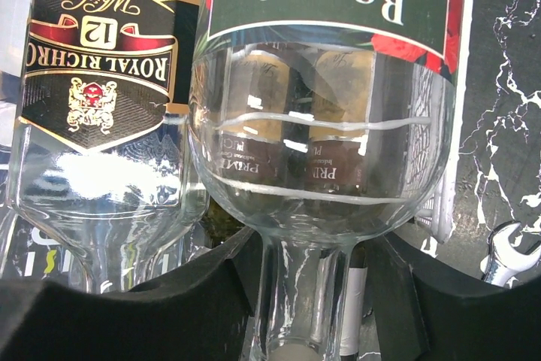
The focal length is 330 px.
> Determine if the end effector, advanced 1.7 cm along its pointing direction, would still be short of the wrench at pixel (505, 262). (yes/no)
yes
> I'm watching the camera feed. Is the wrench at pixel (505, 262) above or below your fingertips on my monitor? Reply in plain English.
In the picture, the wrench at pixel (505, 262) is below the fingertips.
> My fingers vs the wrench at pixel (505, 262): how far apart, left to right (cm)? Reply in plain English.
In the left-right direction, the wrench at pixel (505, 262) is displaced from the claw by 14.2 cm right.
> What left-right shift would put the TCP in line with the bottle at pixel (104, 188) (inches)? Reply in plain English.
The TCP must translate sideways to align with the bottle at pixel (104, 188), by 3.1 in left.
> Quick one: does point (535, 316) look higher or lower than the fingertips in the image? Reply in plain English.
Point (535, 316) is lower in the image.
